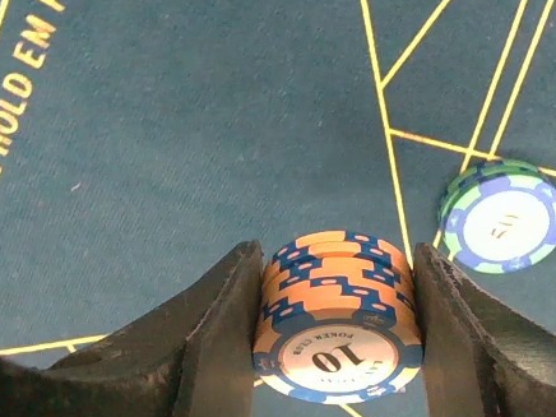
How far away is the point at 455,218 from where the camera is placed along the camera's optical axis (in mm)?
176

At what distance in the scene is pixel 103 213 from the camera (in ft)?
0.657

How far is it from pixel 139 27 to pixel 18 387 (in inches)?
5.35

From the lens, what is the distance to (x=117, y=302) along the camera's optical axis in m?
0.225

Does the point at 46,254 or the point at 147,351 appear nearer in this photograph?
the point at 147,351

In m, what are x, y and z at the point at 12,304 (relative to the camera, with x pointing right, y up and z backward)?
(-0.103, -0.037, -0.230)

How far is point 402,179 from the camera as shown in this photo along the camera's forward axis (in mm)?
180

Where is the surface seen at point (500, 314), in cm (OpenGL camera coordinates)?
(3.9, -1.9, -9.4)

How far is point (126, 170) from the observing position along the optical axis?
18.9 cm

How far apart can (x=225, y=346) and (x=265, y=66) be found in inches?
3.66

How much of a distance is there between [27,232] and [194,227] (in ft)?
0.198

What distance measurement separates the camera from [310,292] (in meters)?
0.124

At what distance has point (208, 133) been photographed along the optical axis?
0.584 ft

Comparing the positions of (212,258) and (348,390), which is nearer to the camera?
(348,390)

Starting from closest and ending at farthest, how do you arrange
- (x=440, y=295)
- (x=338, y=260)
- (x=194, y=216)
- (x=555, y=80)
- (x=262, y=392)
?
(x=440, y=295)
(x=338, y=260)
(x=555, y=80)
(x=194, y=216)
(x=262, y=392)

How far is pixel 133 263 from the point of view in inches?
8.35

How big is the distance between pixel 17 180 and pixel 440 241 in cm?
14.6

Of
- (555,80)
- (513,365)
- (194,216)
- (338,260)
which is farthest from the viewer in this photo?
(194,216)

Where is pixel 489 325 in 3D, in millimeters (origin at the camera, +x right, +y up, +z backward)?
(35, -19, -88)

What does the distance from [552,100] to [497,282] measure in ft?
0.245

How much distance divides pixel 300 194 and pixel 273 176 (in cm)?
1.1

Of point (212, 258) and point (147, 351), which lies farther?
point (212, 258)

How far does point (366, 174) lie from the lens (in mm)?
180
